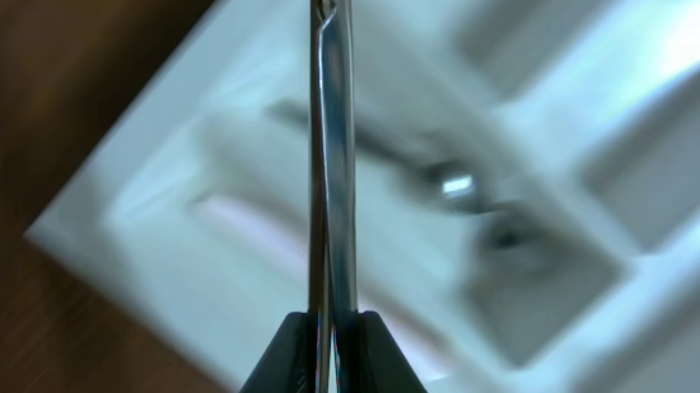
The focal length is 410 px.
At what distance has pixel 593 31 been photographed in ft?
0.715

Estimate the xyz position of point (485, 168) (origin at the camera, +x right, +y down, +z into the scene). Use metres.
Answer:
(0.075, -0.016, 0.230)

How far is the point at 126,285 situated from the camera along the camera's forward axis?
9.40 inches

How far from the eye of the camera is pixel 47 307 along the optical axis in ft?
0.792

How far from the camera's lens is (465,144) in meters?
0.226

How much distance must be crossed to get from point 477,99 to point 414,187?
5.8cm

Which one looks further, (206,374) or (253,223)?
(206,374)

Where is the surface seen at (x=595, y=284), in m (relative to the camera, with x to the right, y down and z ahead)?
(0.146, 0.052, 0.250)

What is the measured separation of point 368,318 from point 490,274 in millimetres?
177

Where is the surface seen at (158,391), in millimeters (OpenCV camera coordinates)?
(-120, 122, 256)

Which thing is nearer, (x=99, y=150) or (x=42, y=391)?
(x=99, y=150)

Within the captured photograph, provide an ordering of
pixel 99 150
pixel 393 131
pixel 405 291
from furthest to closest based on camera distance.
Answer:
pixel 405 291 → pixel 393 131 → pixel 99 150

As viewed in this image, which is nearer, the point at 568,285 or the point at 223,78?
the point at 223,78

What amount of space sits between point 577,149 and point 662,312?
0.374 ft

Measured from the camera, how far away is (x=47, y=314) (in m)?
0.243

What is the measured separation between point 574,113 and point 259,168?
0.175m

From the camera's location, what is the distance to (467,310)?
0.250 m

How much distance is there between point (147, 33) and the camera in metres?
0.211

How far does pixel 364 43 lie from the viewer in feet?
0.702

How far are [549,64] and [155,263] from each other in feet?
0.796

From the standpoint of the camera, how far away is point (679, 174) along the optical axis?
23.1cm

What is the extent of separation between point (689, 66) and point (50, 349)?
15.83 inches

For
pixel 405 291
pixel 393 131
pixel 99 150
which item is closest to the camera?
pixel 99 150
